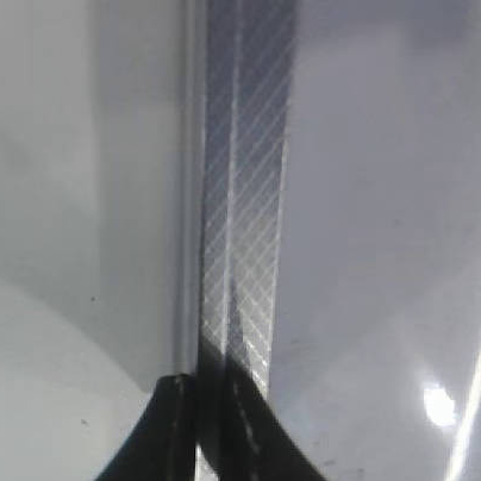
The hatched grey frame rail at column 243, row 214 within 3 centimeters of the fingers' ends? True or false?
false

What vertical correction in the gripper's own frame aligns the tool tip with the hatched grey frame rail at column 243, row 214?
4.5 centimeters up

